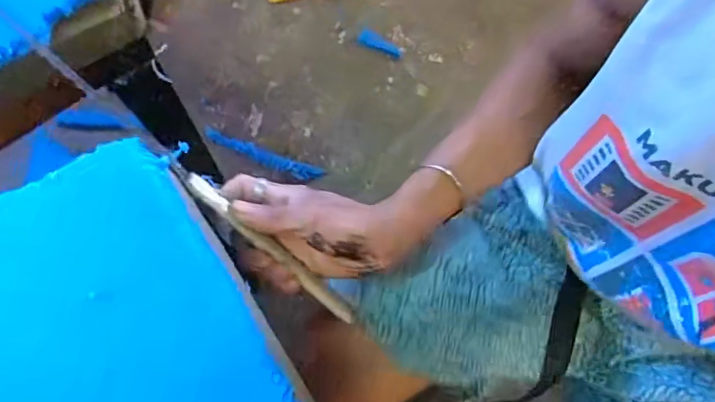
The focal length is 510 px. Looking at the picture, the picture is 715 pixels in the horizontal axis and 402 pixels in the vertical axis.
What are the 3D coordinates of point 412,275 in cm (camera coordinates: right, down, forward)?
(5.1, 6.9, 47.6)

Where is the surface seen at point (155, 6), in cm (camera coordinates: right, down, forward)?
(-35.4, -34.1, 90.0)

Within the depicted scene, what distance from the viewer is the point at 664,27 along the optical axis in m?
0.228

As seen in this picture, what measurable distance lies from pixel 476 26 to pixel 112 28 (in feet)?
2.169

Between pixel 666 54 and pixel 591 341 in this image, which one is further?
pixel 591 341

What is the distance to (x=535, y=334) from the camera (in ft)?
1.650

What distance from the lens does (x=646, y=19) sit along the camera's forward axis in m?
0.234

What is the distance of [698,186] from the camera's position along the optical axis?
0.260 metres

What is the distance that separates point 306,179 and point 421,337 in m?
0.373

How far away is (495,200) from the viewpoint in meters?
0.496

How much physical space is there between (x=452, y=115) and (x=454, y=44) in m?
0.137

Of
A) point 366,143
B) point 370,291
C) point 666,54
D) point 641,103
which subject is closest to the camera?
point 666,54

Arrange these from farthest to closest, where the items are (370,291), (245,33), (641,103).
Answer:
(245,33)
(370,291)
(641,103)

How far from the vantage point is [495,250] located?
1.596 ft

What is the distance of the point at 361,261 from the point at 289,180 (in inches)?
16.98

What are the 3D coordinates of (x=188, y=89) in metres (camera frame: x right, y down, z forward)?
(-0.273, -0.181, 0.834)

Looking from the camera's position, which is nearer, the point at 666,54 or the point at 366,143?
the point at 666,54

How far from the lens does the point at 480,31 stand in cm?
87.8

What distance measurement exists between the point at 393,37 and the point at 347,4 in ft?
0.330

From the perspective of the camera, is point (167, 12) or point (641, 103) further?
point (167, 12)

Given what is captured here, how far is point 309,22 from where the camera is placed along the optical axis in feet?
2.957

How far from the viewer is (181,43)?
0.897m

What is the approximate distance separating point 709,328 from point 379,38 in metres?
0.696
